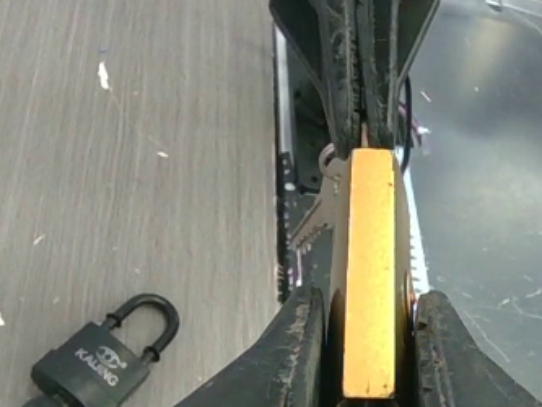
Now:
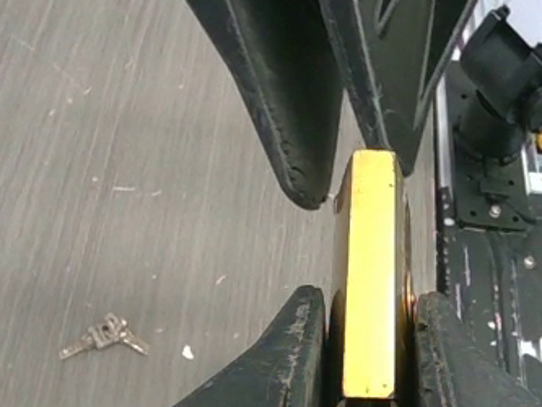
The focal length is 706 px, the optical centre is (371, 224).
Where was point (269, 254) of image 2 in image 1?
[95, 214]
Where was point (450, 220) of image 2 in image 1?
[290, 185]
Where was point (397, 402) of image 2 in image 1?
moved
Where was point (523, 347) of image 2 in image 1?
hidden
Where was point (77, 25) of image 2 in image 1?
out of view
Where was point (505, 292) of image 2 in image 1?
hidden
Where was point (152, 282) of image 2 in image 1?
out of view
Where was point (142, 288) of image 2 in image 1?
out of view
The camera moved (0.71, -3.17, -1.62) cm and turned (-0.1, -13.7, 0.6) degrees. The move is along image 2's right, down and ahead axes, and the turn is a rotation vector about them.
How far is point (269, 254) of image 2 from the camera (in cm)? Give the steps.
Same point in image 1: (95, 214)
Lens distortion: small
With the camera's turn undone = (95, 214) rotated by (0.1, 13.7, -0.6) degrees = (276, 215)
Parallax in y = 215 - 254 = -39 px
Pixels from centre = 215 - 224 = -9 px
Depth = (focal length * move down - pixels from centre * move ahead) / parallax = (706 * (-3.17) - (-9) * (-1.62)) / (-39) = (-2238.02 - 14.58) / (-39) = -2252.6 / (-39) = 57.8 cm
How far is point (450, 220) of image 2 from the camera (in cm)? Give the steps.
Same point in image 1: (290, 185)
Lens distortion: small
With the camera's turn undone = (290, 185) rotated by (0.1, 13.7, -0.6) degrees = (459, 184)
Parallax in y = 184 - 220 = -36 px
Pixels from centre = 184 - 224 = -40 px
Depth = (focal length * move down - pixels from centre * move ahead) / parallax = (706 * (-3.17) - (-40) * (-1.62)) / (-36) = (-2238.02 - 64.8) / (-36) = -2302.82 / (-36) = 64.0 cm
